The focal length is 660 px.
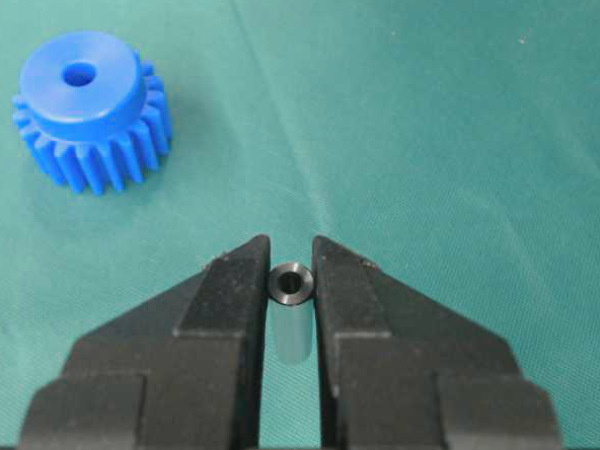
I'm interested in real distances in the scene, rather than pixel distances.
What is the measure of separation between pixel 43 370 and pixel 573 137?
0.258 metres

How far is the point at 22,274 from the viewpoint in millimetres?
273

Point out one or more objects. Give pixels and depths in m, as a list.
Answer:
- shaft [294, 324]: 0.155 m
- small gear [88, 108]: 0.263 m

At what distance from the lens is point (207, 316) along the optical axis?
0.102 m

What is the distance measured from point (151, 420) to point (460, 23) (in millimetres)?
321

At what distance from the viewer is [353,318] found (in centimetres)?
10.4

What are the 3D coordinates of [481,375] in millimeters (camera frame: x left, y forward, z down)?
(-23, 85, 19)

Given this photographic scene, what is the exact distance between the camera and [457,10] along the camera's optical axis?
35.8cm

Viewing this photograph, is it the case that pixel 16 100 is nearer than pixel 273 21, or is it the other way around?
pixel 16 100

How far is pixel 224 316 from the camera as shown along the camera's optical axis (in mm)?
103

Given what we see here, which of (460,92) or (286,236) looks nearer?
(286,236)

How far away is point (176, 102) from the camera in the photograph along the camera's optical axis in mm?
321

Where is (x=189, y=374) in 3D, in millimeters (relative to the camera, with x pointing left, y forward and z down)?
(14, 84, 19)

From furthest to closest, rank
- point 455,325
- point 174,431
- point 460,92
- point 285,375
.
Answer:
1. point 460,92
2. point 285,375
3. point 455,325
4. point 174,431

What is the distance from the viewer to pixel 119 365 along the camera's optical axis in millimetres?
85

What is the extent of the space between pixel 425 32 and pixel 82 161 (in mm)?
189

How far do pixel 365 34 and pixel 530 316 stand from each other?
0.168 meters

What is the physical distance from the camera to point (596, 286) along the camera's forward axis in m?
0.278
